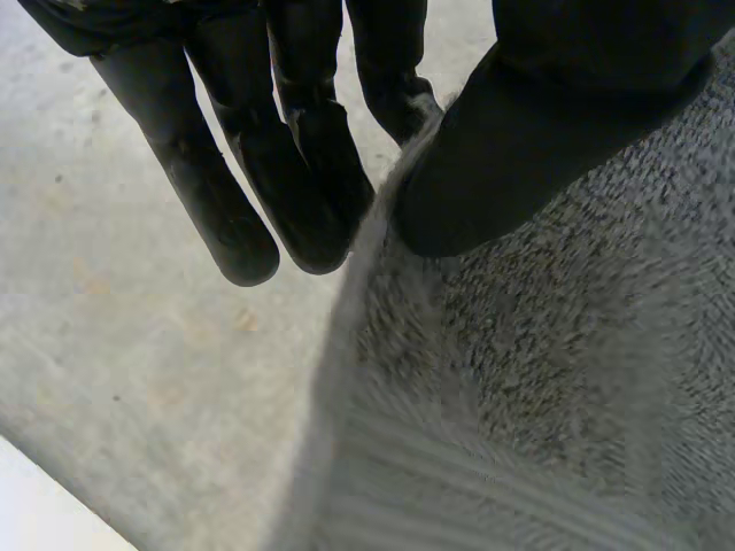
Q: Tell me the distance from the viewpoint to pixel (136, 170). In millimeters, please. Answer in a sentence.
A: The estimated depth of pixel (136, 170) from the camera is 657 mm.
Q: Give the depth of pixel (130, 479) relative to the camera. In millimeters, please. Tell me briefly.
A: The depth at pixel (130, 479) is 597 mm.
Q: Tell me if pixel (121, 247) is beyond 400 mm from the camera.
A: Yes.
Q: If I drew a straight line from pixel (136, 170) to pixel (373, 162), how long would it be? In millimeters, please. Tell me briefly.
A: The distance from pixel (136, 170) to pixel (373, 162) is 354 mm.
